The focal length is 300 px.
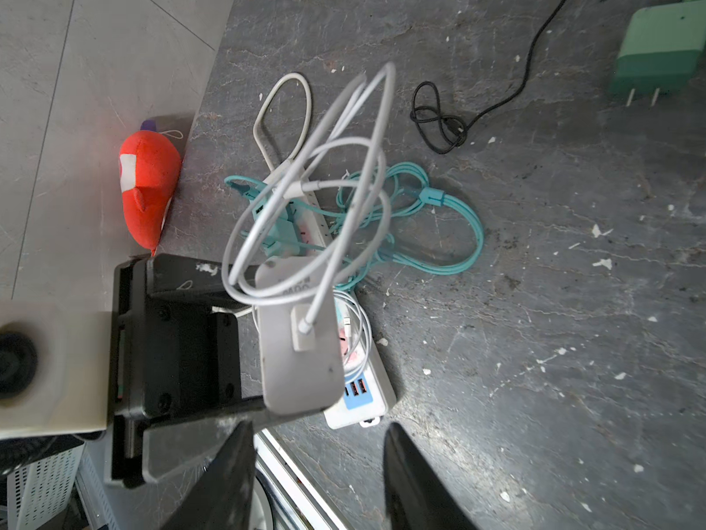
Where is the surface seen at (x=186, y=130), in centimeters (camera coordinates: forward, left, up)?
(56.1, 33.7, 25.3)

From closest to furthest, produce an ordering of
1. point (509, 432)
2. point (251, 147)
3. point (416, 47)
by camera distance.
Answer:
point (509, 432)
point (416, 47)
point (251, 147)

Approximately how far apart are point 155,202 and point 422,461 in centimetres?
59.0

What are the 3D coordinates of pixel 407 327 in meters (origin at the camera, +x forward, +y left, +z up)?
(0.324, -0.055, -0.062)

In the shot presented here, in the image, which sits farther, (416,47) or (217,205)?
(217,205)

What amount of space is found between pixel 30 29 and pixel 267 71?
32.7cm

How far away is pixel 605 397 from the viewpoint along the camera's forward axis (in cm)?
25.3

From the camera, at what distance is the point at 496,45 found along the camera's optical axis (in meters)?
0.30

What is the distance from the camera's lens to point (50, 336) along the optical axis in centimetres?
9.2

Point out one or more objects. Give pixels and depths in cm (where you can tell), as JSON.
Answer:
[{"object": "white charger", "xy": [300, 340], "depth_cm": 9.4}, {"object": "white power strip", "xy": [368, 403], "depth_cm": 30.7}, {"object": "white cable", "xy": [343, 183]}]

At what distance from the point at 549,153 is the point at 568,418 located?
8.12 inches

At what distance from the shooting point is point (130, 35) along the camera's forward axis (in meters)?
0.45

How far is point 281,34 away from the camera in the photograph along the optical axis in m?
0.42

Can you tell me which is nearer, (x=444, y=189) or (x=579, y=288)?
(x=579, y=288)

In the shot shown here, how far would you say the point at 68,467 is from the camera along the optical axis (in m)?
0.66

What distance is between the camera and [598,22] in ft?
0.86

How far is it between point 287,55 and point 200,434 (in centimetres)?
46.0

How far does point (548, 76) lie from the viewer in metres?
0.28
